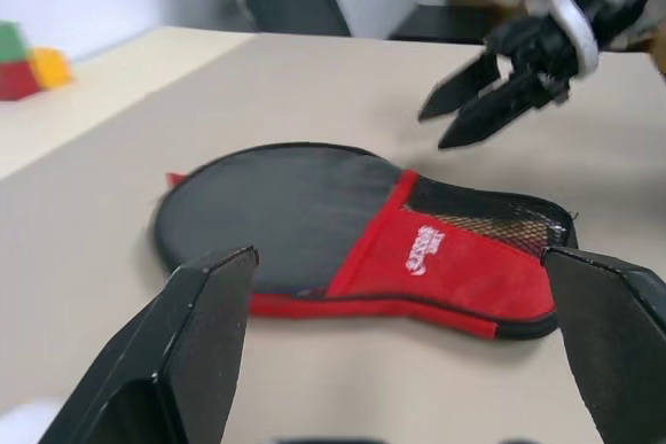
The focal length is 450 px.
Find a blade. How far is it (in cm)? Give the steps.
Pixel: (462, 87)
Edge pixels: (418, 117), (496, 63)
Apparent span = sqrt((496 - 418)^2 + (117 - 63)^2) = 95 px
True span: about 7.6 cm
Depth = focal length * true span / apparent span = 450 * 7.6 / 95 = 36.0 cm
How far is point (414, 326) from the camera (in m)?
0.240
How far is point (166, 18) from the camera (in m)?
0.861
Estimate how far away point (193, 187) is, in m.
0.345
